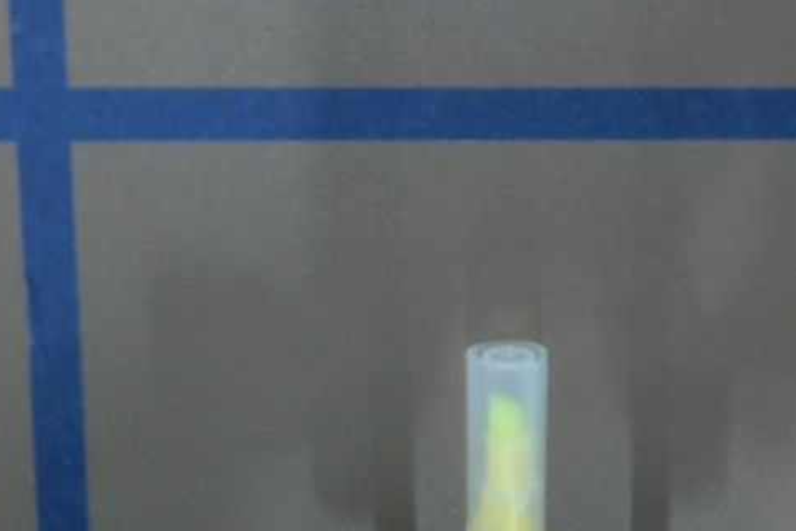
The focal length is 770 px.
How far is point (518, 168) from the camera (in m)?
0.149
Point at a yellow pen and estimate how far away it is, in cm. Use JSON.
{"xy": [503, 372], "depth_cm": 14.4}
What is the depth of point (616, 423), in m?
0.156
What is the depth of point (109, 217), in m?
0.147
